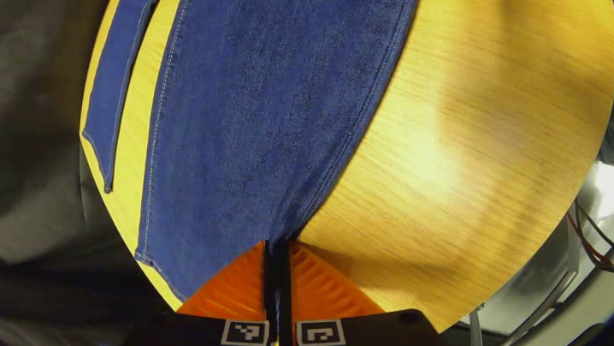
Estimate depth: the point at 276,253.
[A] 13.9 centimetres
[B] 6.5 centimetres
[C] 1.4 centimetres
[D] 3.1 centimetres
[A]
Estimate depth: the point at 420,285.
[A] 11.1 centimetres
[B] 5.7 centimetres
[A]
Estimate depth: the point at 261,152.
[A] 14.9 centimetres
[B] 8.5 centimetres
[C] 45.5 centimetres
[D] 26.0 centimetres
[A]
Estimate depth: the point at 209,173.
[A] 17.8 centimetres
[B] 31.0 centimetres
[A]
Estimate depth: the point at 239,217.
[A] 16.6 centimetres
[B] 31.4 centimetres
[A]
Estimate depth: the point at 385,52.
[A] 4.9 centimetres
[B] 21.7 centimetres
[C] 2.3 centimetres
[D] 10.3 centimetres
[D]
